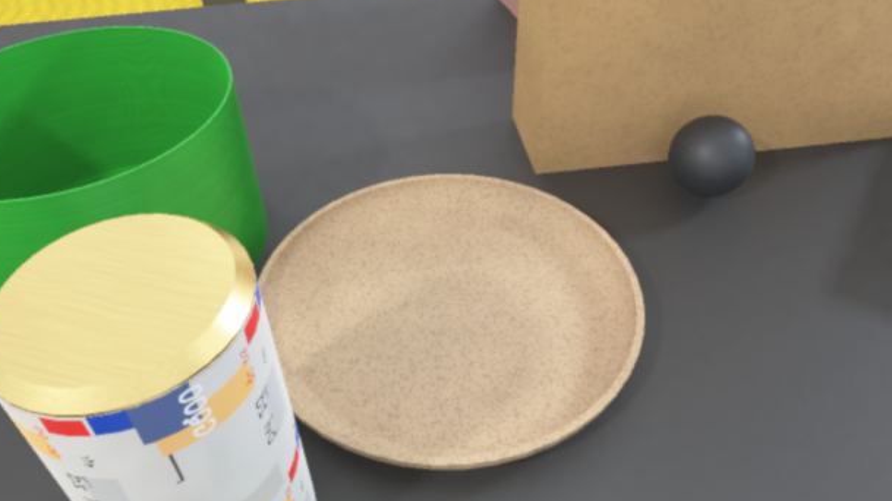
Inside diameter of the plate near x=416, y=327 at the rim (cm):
16.6 cm
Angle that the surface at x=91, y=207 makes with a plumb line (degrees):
0 degrees
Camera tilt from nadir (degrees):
47 degrees
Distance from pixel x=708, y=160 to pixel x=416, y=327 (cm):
17.0 cm
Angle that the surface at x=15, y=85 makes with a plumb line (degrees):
0 degrees
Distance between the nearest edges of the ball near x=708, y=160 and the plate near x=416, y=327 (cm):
5.9 cm
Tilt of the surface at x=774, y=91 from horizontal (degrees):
90 degrees
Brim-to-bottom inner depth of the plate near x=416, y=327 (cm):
1.1 cm
